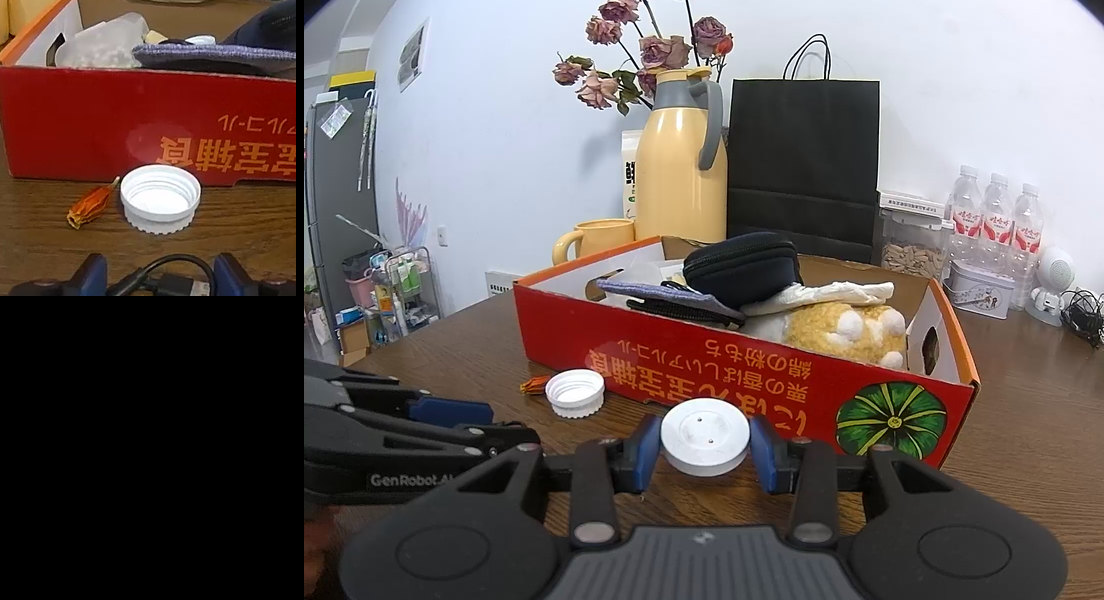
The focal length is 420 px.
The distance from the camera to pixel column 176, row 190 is 21.5 cm.
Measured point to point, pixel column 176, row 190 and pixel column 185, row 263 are 3.9 cm apart.
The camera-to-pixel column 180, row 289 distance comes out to 17.1 cm.
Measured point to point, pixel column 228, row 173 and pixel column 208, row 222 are 3.3 cm apart.
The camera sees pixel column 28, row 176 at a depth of 24.1 cm.
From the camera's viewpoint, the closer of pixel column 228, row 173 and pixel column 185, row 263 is pixel column 185, row 263.
